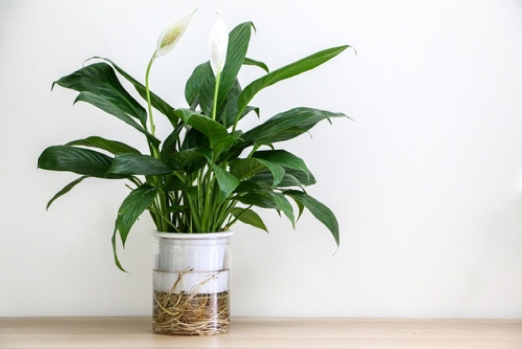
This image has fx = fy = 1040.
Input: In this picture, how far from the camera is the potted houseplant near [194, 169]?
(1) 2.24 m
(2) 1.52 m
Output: (2)
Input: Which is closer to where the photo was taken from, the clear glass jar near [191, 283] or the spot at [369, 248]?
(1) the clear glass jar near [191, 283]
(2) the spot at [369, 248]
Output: (1)
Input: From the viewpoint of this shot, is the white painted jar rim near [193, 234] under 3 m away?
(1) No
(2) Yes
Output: (2)
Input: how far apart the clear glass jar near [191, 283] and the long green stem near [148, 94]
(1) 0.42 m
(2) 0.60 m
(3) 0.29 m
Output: (3)
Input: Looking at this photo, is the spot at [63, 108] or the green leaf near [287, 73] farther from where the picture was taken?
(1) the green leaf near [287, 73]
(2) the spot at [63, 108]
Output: (2)
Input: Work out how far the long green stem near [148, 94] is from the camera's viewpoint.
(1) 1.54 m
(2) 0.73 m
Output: (1)
